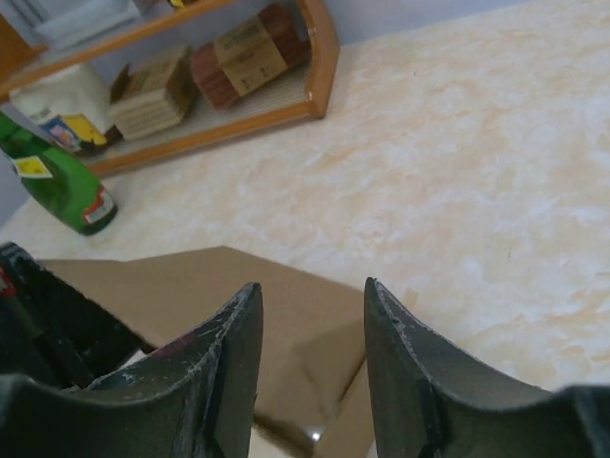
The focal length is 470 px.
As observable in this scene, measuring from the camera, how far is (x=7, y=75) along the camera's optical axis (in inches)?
27.61

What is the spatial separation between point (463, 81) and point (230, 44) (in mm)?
316

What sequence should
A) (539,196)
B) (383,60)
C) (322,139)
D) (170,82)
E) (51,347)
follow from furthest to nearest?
(170,82)
(383,60)
(322,139)
(539,196)
(51,347)

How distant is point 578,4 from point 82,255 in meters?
0.645

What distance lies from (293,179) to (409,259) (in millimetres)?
185

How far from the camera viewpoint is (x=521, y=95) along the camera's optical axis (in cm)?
43.5

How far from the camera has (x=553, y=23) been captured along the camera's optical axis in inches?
19.42

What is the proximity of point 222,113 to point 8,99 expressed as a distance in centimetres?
31.2

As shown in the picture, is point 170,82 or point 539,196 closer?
point 539,196

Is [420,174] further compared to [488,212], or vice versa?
[420,174]

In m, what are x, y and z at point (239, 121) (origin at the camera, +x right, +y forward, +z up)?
(-0.081, 0.585, 0.133)

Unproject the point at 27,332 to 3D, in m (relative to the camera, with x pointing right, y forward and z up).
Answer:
(-0.158, 0.271, -0.059)

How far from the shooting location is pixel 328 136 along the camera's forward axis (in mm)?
527

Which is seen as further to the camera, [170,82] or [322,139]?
[170,82]

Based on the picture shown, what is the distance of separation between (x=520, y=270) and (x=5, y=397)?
1.080 feet

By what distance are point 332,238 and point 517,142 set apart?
18.3cm

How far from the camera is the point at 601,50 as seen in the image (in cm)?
43.1

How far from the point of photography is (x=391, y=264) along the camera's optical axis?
14.47 inches

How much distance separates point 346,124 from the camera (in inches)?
20.76

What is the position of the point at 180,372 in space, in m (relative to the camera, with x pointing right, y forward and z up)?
(-0.021, 0.078, -0.024)

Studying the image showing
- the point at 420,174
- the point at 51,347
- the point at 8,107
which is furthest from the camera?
the point at 8,107

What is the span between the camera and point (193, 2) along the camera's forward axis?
53.3 centimetres

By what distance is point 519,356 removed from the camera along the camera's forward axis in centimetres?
27.7
